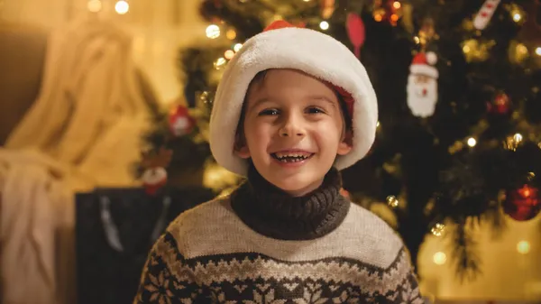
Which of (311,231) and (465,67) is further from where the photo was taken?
(465,67)

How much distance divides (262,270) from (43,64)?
1504mm

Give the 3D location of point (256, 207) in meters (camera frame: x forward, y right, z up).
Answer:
(0.84, -0.02, -0.09)

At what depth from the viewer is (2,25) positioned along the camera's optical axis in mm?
1950

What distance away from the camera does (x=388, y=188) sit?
1225mm

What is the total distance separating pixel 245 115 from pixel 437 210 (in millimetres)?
561

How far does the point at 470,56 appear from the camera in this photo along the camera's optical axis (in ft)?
4.02

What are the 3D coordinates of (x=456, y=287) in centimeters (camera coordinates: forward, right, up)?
(196, 70, -51)

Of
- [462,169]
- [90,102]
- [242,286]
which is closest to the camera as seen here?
[242,286]

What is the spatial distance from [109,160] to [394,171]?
3.35 feet

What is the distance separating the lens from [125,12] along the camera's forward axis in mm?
2068

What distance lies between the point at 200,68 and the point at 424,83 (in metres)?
0.58

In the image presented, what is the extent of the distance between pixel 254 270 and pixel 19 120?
145cm

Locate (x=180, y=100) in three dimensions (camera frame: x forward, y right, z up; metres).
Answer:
(1.56, -0.27, 0.15)

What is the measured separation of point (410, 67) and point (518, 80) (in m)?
0.23

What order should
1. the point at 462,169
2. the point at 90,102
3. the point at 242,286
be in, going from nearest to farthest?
the point at 242,286, the point at 462,169, the point at 90,102

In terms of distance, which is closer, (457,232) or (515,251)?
(457,232)

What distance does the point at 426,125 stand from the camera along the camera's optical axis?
1155mm

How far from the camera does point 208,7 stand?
1278mm

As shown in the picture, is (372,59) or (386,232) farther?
(372,59)

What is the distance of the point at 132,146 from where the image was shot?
1819 millimetres

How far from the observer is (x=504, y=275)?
1.94 m

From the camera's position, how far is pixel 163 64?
2137mm
